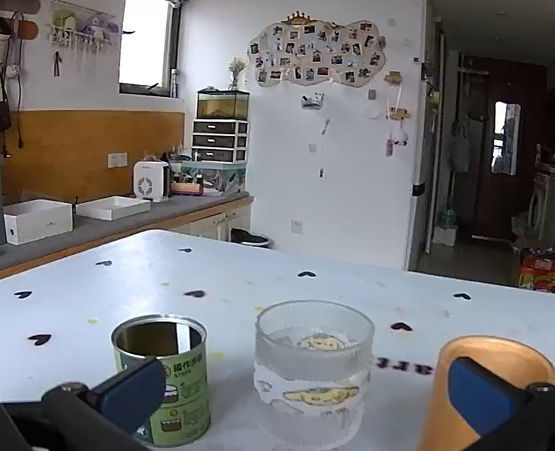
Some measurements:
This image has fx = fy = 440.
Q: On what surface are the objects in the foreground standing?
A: A white tabletop with dark heart shapes
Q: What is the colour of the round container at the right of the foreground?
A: The container is orange-brown.
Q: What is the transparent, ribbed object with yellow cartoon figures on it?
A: A clear drinking cup
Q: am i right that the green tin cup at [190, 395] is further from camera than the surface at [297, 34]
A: no
